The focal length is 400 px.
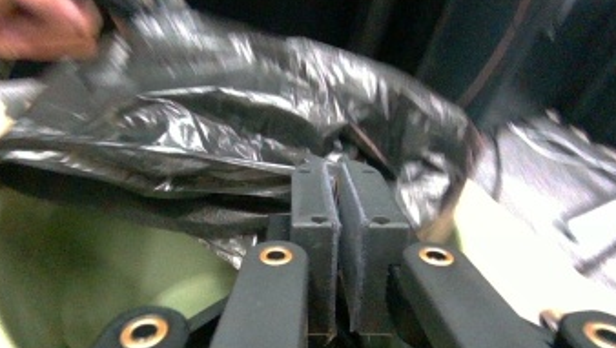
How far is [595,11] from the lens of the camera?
159.8 cm

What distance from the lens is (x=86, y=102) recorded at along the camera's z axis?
0.555ft

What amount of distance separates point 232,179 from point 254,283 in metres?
0.09

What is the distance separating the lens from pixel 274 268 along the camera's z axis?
0.229 feet

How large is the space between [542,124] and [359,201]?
227.7 centimetres

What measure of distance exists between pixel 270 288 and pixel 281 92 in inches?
4.87

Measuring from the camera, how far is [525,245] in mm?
484

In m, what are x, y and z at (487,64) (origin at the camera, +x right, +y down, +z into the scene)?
(0.657, -0.402, 1.477)

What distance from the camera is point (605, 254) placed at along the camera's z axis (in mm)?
1038

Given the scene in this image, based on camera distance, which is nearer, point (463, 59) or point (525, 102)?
point (463, 59)

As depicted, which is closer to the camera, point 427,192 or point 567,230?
point 427,192

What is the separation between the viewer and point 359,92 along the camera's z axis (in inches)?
7.00

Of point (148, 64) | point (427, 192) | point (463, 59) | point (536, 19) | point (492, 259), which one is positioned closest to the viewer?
point (427, 192)

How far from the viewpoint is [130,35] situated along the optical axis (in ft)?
0.61

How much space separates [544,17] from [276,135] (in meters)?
1.56

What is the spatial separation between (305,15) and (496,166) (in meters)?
1.01

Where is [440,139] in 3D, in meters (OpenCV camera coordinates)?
(0.054, -0.014, 0.164)

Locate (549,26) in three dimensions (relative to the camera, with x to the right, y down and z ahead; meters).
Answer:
(0.863, -0.529, 1.446)

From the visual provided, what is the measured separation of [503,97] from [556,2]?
0.38 metres

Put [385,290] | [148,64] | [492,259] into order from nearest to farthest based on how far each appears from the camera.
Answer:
[385,290] < [148,64] < [492,259]

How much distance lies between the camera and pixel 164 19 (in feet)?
0.62

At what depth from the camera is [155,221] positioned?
15.8cm

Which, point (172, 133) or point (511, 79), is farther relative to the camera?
point (511, 79)
